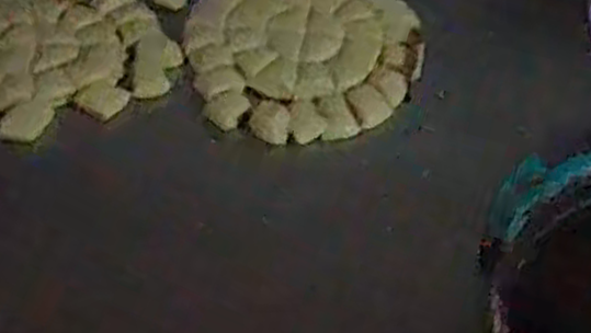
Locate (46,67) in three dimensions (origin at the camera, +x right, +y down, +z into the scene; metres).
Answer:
(-0.222, -0.089, 0.756)

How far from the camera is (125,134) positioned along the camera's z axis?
73.4 cm

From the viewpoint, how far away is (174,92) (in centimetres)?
75.4

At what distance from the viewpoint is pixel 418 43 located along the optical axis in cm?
78.8

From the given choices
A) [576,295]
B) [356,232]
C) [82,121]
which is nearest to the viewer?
[576,295]

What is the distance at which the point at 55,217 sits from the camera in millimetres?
706

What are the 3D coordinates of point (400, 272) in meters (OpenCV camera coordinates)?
(0.079, 0.080, 0.636)

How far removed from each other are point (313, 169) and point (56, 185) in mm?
216

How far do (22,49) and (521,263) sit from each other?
473 mm

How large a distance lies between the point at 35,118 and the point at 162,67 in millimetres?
120

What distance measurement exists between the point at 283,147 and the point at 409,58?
0.154 m

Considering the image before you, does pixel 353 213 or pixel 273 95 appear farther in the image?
pixel 273 95

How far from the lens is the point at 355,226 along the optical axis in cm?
66.2

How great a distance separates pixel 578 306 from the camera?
0.587 m

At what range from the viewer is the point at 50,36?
77.6 centimetres

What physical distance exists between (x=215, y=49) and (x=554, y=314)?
1.250 ft

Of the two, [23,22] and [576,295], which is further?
[23,22]

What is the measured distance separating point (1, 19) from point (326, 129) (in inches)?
12.80

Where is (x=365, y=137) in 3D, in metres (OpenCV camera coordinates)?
(0.062, -0.026, 0.745)

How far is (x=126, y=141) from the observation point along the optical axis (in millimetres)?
731

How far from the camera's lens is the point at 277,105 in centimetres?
74.2

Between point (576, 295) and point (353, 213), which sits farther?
point (353, 213)

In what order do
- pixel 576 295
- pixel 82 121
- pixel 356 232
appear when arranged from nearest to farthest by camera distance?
pixel 576 295, pixel 356 232, pixel 82 121
